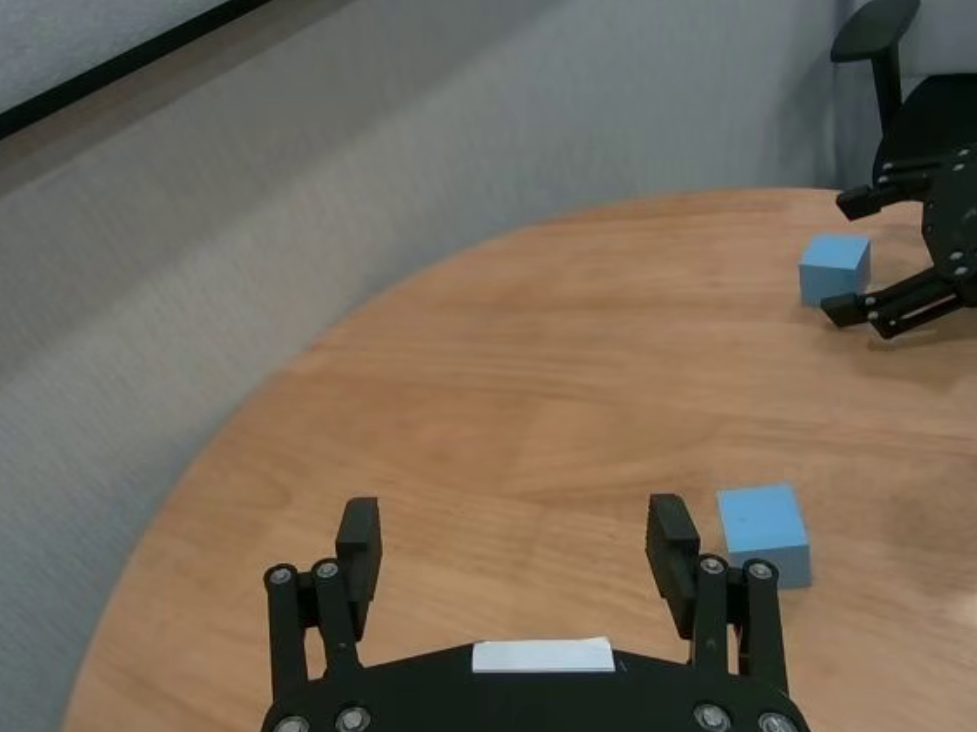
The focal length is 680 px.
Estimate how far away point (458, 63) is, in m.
0.620
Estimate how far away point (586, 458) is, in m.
0.371
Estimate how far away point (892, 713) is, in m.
0.235
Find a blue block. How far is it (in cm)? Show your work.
Position in the image: (762, 519)
Edges: (728, 543), (807, 534)
Span in pixels = √((807 - 728)² + (543 - 534)²) = 80 px
Physical span ≈ 3.0 cm
Depth = focal length × physical span / span in pixels = 680 × 3.0 / 80 = 25.5 cm
